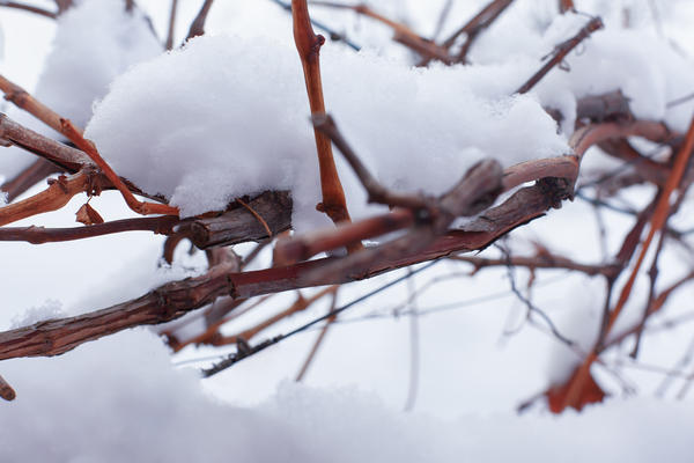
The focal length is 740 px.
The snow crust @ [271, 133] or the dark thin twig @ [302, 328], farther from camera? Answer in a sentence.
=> Between the snow crust @ [271, 133] and the dark thin twig @ [302, 328], the more distant from the lens is the dark thin twig.
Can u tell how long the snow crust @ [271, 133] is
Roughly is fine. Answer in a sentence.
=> Along its longest axis, the snow crust @ [271, 133] measures 198 millimeters.
